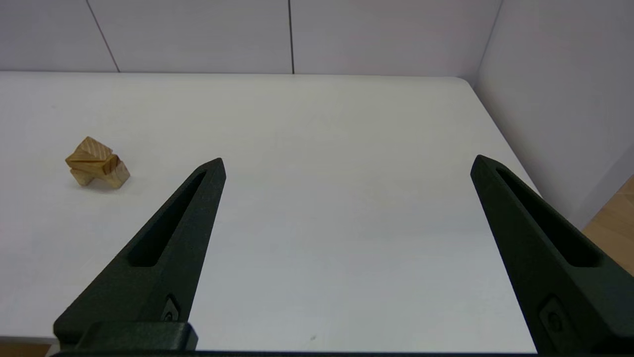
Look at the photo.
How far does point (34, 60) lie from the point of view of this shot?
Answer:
Roughly 0.693 meters.
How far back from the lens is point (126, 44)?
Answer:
0.655 meters, roughly.
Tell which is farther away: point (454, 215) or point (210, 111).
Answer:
Point (210, 111) is the farther one.
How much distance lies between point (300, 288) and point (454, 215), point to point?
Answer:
My estimate is 0.212 meters.
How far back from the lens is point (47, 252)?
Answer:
It's 0.357 meters away.
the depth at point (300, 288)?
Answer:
About 0.324 meters from the camera.
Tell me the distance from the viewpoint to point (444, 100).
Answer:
Looks like 0.624 meters.
